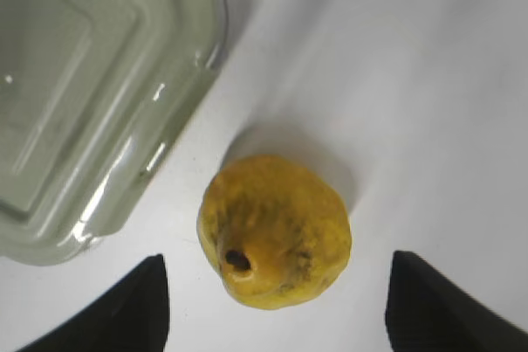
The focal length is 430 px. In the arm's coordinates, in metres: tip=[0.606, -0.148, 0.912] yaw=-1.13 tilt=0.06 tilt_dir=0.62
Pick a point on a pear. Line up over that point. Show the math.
Pear: at (275, 231)
Where the gripper would land: (275, 197)
Error right in the picture: about 0.000 m
Error up in the picture: about -0.010 m
Picture right, in the arm's axes = (cos(yaw), sin(yaw)) = (cos(-1.13), sin(-1.13)) = (0.427, -0.904)
Picture up, in the arm's axes = (-sin(yaw), cos(yaw)) = (0.904, 0.427)
Move = error right * picture right + error up * picture up = 0.000 * (0.427, -0.904) + (-0.010) * (0.904, 0.427) = (-0.009, -0.004) m
New position = tip + move = (0.606, -0.148) + (-0.009, -0.004) = (0.597, -0.152) m
Distance to move = sqrt((-0.009)^2 + (-0.004)^2) = 0.010 m
Lined up before moving (within 0.02 m)? 0.010 < 0.02, so yes
